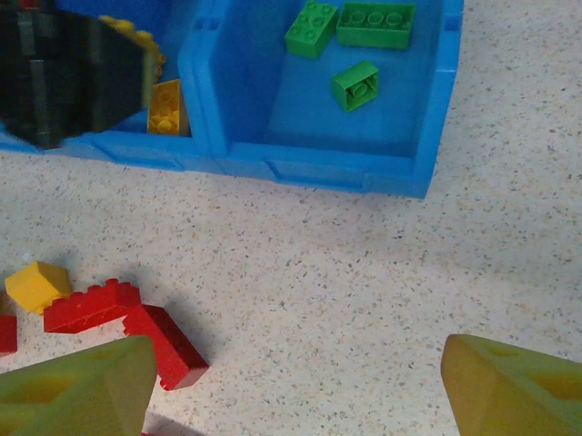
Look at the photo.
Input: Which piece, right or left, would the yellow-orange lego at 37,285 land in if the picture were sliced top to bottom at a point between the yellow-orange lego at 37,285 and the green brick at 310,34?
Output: left
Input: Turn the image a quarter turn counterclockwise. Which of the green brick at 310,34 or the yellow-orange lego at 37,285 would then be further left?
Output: the green brick
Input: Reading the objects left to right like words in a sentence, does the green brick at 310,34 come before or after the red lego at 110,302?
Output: after
